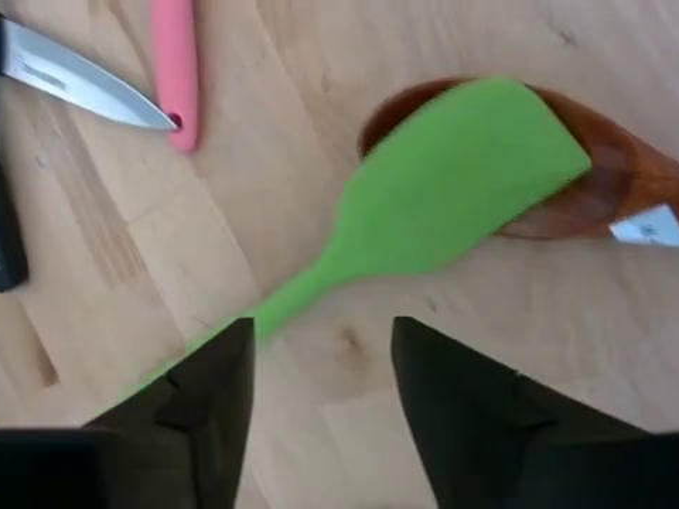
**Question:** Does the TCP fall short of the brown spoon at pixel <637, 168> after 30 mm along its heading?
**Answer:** nope

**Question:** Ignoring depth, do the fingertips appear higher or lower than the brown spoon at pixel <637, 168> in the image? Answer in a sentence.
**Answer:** In the image, the fingertips appear lower than the brown spoon at pixel <637, 168>.

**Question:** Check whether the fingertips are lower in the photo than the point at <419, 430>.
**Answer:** Nope.

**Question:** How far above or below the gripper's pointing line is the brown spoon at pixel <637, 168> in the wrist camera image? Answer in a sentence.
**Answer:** You need 38 mm up.

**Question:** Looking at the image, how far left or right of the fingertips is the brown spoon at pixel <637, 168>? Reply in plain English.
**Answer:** Roughly 75 mm to the right for the brown spoon at pixel <637, 168>.

